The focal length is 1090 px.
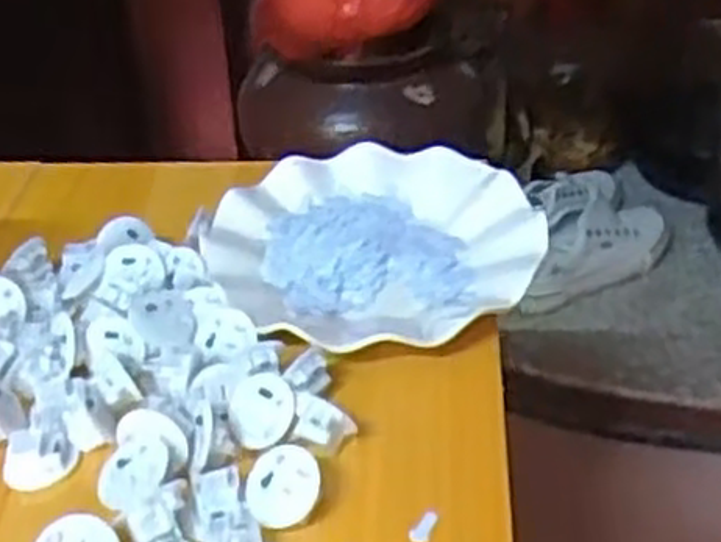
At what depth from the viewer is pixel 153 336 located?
1.767 ft

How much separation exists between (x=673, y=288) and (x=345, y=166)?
73.3 centimetres

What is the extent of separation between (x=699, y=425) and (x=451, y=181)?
635 mm

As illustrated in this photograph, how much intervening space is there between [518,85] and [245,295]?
889 mm

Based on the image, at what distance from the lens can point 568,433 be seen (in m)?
1.187

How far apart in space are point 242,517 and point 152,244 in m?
0.192

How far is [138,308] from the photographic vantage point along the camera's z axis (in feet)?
1.815

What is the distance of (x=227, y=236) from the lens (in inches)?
24.06

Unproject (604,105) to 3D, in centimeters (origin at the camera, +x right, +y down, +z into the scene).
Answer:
(32.3, -21.8, 141.0)

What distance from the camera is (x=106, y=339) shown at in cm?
54.3

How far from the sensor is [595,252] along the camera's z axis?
4.210 ft

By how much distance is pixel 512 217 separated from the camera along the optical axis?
2.026 feet

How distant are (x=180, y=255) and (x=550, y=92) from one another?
0.898 meters

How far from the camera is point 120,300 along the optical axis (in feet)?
1.844

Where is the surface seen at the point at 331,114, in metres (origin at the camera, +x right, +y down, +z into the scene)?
(-0.033, -0.178, 1.224)

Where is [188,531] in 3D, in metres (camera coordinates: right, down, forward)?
(-0.069, 0.103, 0.458)

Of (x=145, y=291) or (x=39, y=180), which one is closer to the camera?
(x=145, y=291)

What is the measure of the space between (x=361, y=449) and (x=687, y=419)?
0.743 meters

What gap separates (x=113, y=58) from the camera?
1220 mm
